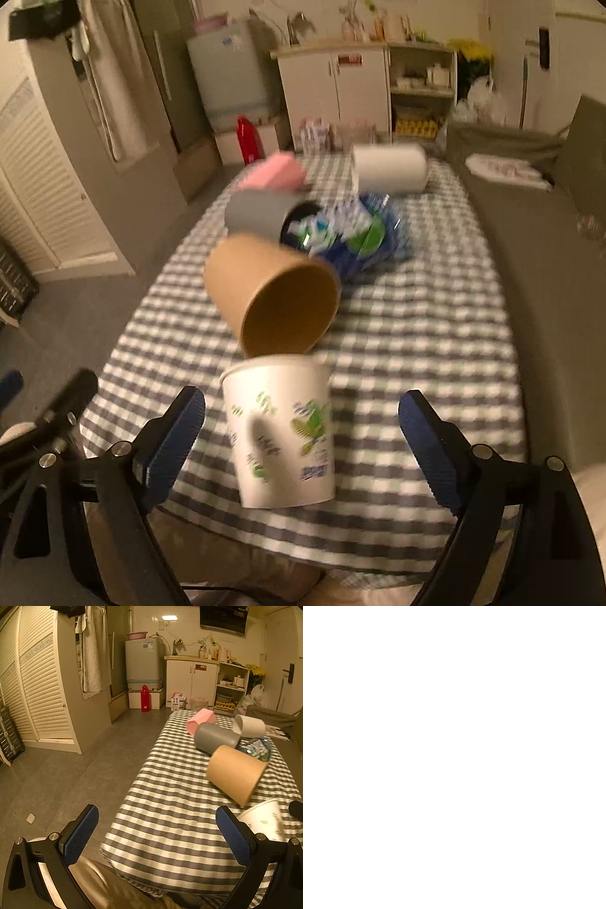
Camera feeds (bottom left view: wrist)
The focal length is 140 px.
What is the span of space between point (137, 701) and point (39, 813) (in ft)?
6.064

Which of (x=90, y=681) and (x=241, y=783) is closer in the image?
(x=241, y=783)

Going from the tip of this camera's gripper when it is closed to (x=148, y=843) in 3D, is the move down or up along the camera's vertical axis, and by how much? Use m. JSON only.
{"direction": "down", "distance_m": 0.074}

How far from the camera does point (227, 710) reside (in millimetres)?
1841

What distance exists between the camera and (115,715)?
1.779 metres

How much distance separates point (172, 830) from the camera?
184 millimetres

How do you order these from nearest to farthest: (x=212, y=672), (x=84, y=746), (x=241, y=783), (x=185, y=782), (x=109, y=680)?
(x=241, y=783), (x=185, y=782), (x=84, y=746), (x=109, y=680), (x=212, y=672)

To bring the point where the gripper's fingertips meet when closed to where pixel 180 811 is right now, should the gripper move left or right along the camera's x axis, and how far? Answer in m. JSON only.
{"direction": "right", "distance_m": 0.041}

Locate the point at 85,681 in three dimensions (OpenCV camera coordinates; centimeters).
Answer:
(-57.7, -67.2, 103.7)

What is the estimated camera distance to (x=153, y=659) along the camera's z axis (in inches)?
62.17

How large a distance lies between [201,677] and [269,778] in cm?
186.7

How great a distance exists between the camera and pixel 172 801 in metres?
0.224

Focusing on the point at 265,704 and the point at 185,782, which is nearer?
the point at 185,782

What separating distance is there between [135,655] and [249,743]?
1954mm

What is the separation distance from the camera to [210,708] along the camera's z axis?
189.0 cm

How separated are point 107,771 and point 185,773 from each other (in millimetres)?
860

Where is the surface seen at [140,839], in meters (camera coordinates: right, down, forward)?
(-0.016, 0.113, 0.174)

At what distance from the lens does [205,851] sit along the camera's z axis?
0.151 metres

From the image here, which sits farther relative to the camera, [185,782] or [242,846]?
[185,782]

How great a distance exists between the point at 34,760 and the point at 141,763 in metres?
1.204

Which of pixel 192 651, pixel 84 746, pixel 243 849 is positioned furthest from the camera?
pixel 192 651

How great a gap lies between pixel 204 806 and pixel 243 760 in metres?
0.096

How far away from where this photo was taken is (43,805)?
2.527 feet

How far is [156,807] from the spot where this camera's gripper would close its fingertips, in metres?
0.097

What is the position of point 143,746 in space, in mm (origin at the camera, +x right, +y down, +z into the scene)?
(-66, -100, 1274)

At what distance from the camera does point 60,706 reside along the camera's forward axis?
0.965 metres

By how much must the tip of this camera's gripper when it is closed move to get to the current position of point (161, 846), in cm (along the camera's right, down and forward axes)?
(0.8, 7.6, 3.6)
